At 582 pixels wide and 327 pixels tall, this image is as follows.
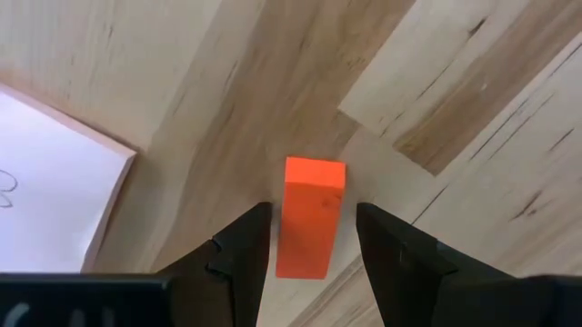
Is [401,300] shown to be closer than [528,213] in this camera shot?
Yes

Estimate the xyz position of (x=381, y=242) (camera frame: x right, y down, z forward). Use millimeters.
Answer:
(25, 22, 83)

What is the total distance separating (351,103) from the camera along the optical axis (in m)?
0.092

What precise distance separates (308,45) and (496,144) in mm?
71

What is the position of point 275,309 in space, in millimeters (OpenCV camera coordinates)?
(-8, 64, 130)

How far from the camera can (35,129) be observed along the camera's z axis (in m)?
0.092

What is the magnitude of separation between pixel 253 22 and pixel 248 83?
0.017 m

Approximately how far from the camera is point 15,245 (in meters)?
0.114

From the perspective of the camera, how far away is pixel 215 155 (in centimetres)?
9.9

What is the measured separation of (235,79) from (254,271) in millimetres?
55

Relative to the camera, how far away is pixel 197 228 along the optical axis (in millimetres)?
111

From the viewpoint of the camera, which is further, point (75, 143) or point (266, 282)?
point (266, 282)

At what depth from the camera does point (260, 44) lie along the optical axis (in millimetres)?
84

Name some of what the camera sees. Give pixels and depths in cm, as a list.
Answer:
- orange block (310, 218): 10.0 cm

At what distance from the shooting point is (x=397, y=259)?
0.243 feet

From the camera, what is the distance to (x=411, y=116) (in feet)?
0.307

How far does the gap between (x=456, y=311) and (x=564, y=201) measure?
9.0cm

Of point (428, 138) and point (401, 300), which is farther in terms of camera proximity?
point (428, 138)
